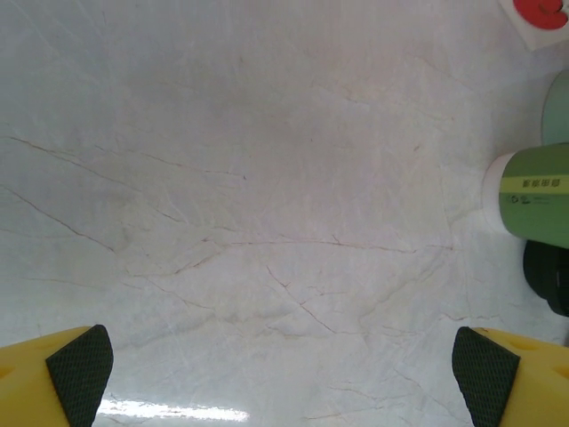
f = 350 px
- In this wrist-cam shot, is the black lid at 546,261 right of the fingers?
- Yes.
- Quick check: fingertips to the black lid at 546,261, along the approach axis, how far? Reply in plain English.
- Around 15.1 cm to go.
